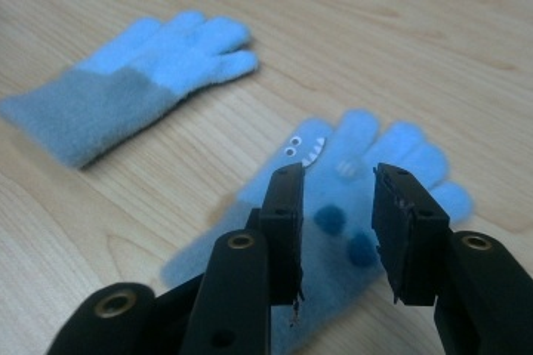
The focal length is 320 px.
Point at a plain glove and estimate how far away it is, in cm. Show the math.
Position in the image: (128, 82)
Edges: (33, 137), (235, 22)
Apparent span = sqrt((235 - 33)**2 + (137 - 22)**2) = 232 px
Real span ~ 12.5 cm
Depth = focal length * real span / apparent span = 320 * 12.5 / 232 = 17.2 cm
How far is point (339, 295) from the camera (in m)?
0.133
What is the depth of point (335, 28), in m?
0.220
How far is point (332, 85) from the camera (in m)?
0.193
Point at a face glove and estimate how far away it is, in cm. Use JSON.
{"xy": [342, 215], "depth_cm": 14.6}
